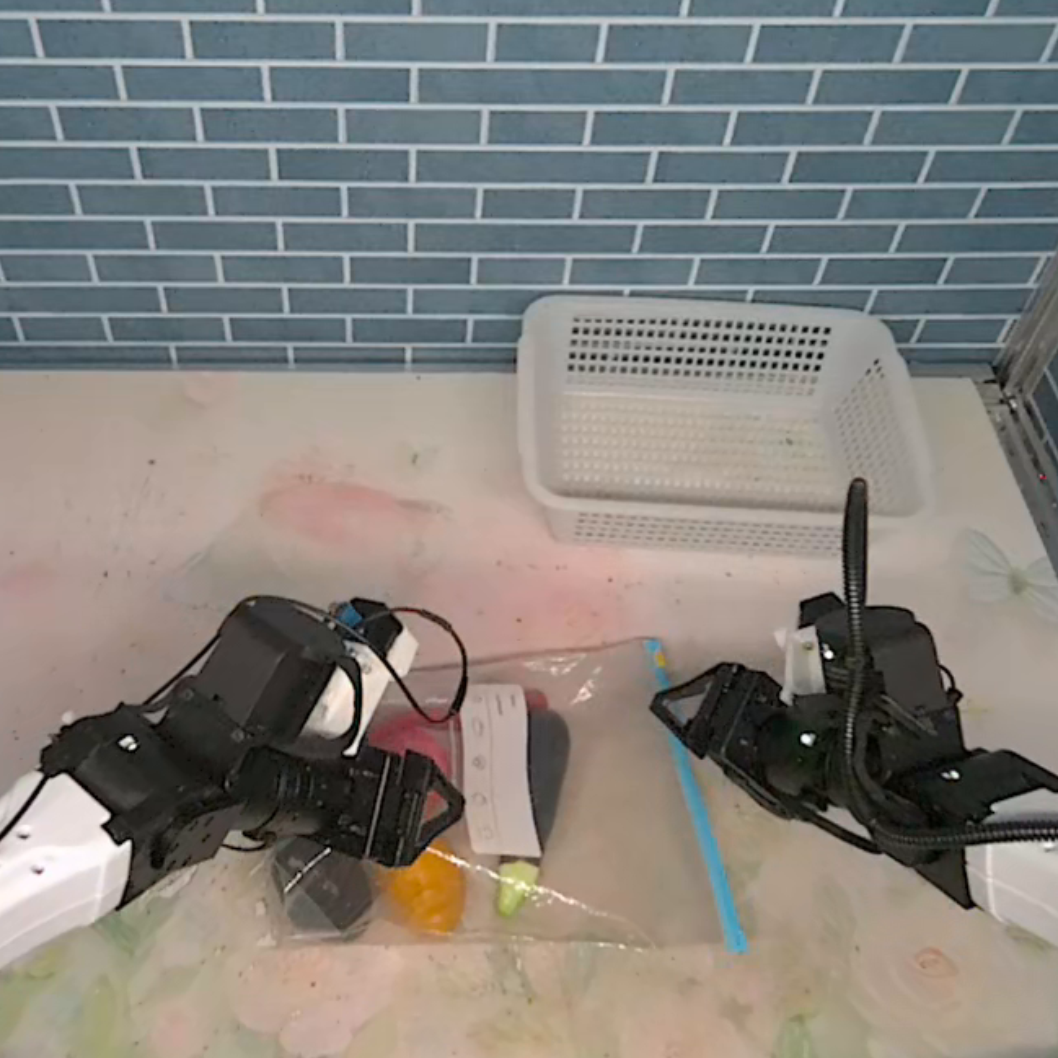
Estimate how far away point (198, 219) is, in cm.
112.6
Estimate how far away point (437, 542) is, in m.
1.109
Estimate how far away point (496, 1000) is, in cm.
84.6
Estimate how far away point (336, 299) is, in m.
1.205
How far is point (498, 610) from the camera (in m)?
1.057
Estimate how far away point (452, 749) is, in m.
0.871
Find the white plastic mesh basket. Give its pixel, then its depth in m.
(687, 424), 1.189 m
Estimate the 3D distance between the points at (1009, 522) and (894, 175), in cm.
34.6
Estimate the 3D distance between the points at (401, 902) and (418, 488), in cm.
43.6
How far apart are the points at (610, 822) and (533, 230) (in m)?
0.541
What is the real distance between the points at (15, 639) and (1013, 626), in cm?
88.0
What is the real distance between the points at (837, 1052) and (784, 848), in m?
0.144
